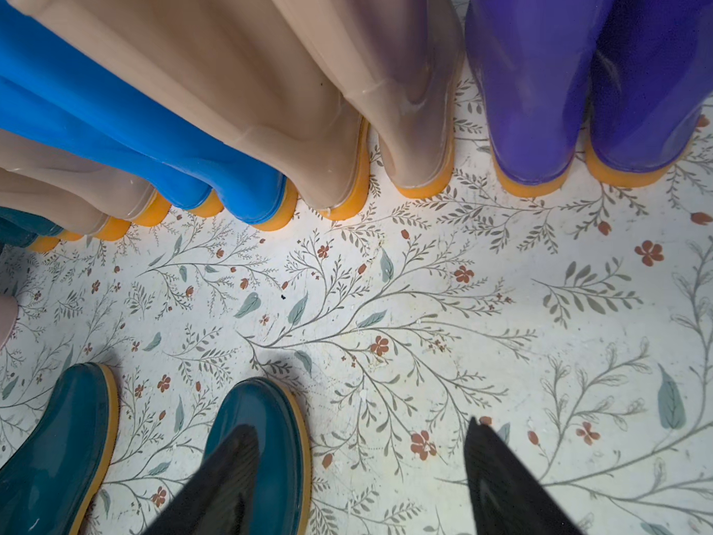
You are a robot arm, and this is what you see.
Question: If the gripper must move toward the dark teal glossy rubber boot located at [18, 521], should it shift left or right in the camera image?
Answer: left

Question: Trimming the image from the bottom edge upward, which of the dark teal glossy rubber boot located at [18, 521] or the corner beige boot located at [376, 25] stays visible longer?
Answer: the corner beige boot

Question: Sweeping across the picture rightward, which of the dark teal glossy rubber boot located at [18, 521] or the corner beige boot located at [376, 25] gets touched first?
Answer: the dark teal glossy rubber boot

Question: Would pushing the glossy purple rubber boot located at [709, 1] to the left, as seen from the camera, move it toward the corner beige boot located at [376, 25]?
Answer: yes

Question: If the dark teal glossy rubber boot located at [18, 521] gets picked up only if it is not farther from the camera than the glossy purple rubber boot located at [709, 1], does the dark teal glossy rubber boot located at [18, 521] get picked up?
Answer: no

